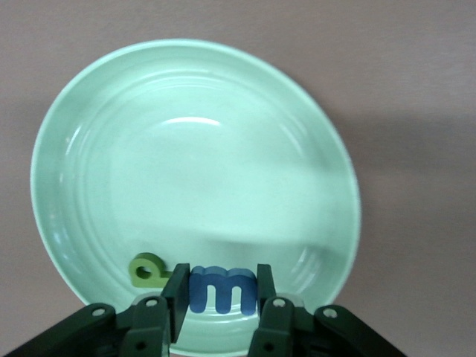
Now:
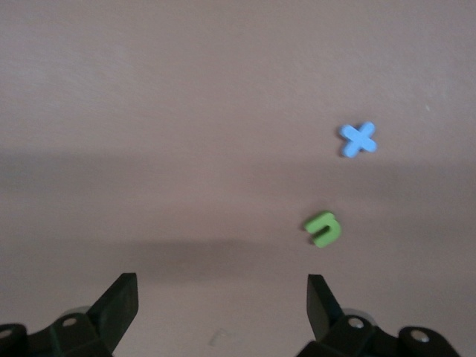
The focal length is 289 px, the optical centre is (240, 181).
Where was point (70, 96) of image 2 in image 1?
out of view
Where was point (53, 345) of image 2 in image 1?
on the gripper
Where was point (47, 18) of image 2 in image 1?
out of view
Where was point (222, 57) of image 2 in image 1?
out of view
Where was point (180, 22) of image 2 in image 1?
out of view
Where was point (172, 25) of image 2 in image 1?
out of view
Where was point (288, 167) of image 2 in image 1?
out of view
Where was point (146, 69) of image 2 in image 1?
out of view
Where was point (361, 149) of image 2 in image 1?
out of view
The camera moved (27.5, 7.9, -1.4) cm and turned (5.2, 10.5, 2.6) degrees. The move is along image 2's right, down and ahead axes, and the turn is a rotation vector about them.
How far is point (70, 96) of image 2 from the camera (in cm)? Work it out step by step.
Same point in image 1: out of view, so can't triangulate
Depth ≈ 20.6 cm
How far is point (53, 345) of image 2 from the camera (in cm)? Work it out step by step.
Same point in image 1: it moves with the camera, so can't triangulate
Depth ≈ 9.5 cm
